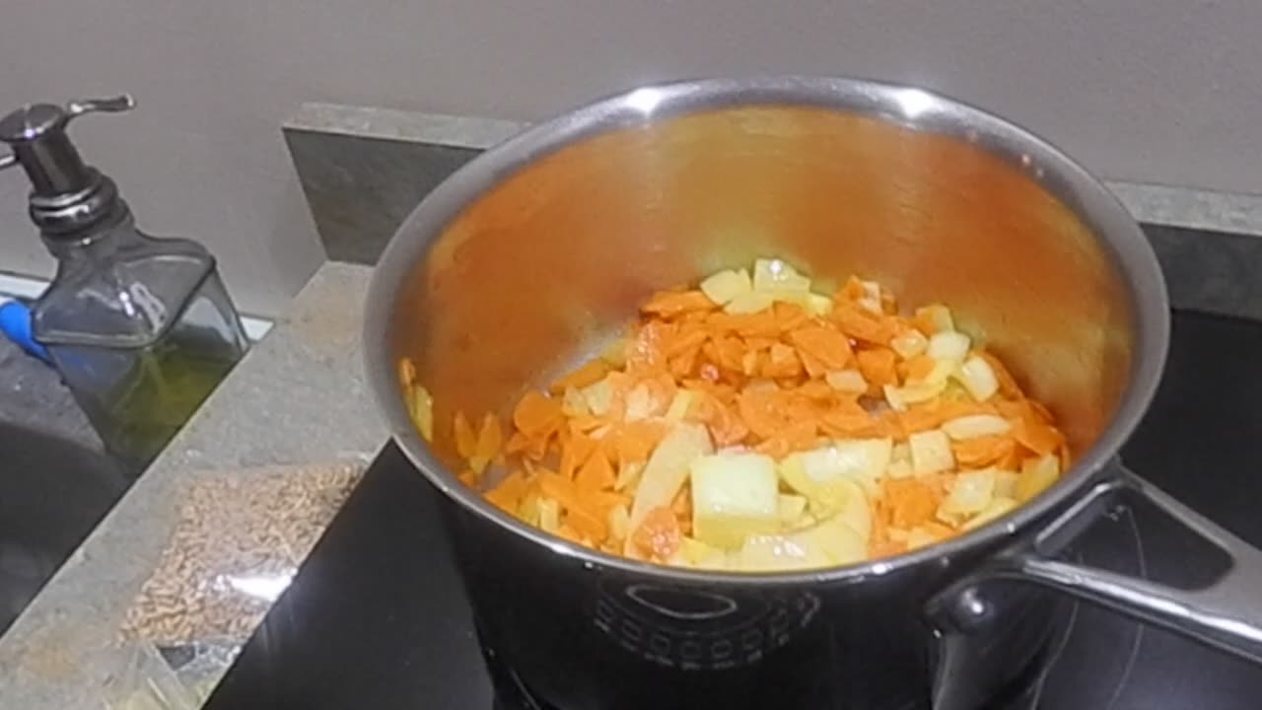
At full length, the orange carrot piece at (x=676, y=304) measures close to 2.2 cm.
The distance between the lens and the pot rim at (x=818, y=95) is 64.6 cm.
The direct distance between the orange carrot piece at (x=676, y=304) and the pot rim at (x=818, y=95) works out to 8.1 cm.
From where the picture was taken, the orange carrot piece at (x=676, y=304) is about 69.2 cm away.
